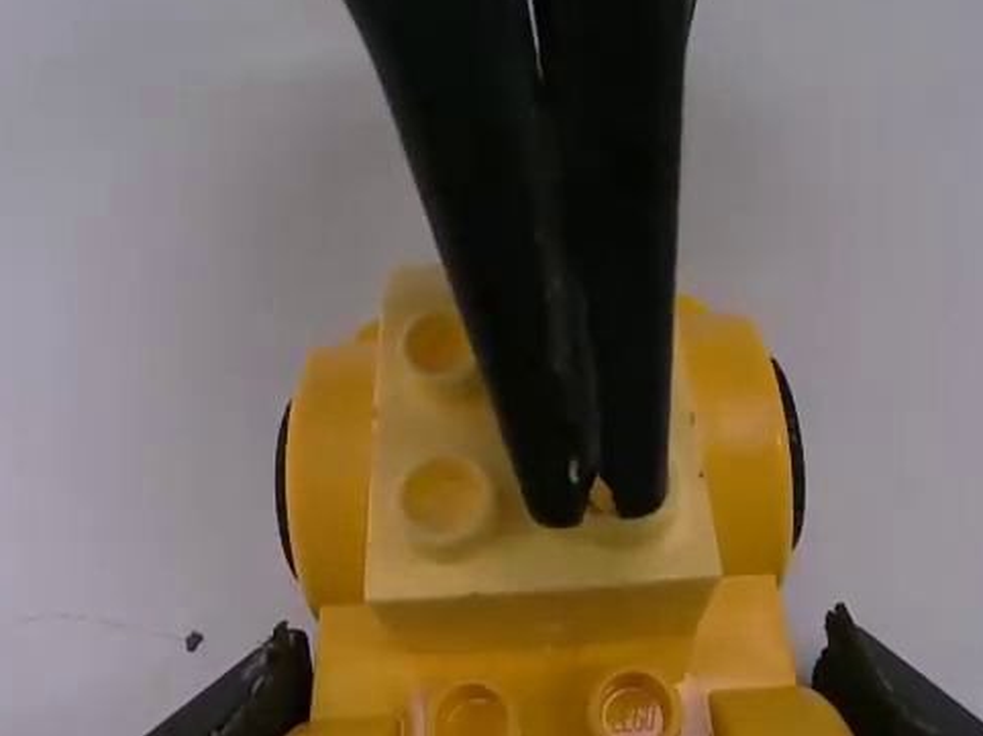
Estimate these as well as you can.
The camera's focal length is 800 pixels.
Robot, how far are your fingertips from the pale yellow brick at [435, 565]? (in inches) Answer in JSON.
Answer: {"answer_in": 1.2}
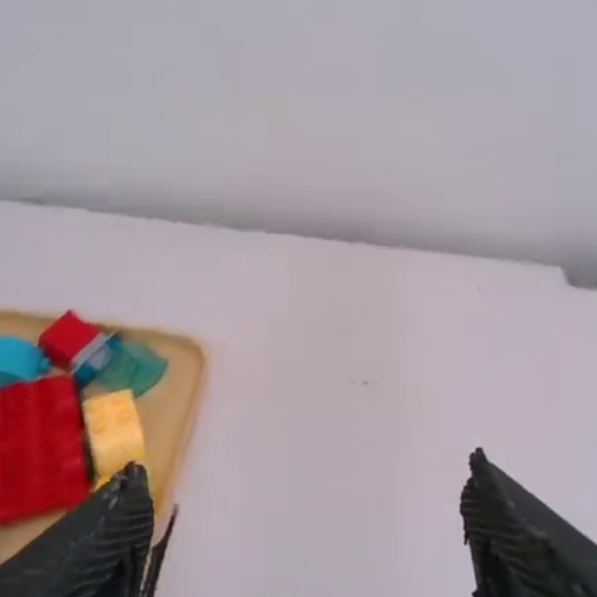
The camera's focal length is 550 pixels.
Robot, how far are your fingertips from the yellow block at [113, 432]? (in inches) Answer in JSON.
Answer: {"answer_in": 11.0}
